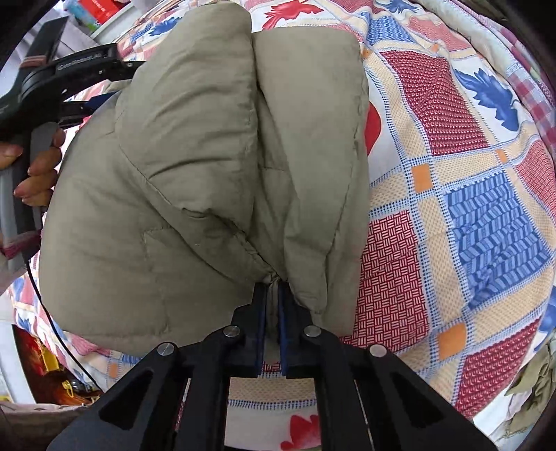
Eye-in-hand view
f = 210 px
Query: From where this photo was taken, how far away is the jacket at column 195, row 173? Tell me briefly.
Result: Depth: 93 mm.
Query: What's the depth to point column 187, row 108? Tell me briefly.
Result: About 87 mm from the camera.
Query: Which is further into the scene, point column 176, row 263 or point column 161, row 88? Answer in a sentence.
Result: Point column 176, row 263 is the more distant one.
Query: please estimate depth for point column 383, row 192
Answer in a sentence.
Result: I'd estimate 129 mm.
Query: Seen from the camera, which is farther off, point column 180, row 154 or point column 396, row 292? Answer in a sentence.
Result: I think point column 396, row 292.
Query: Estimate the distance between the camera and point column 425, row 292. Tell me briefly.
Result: Roughly 103 mm from the viewpoint.
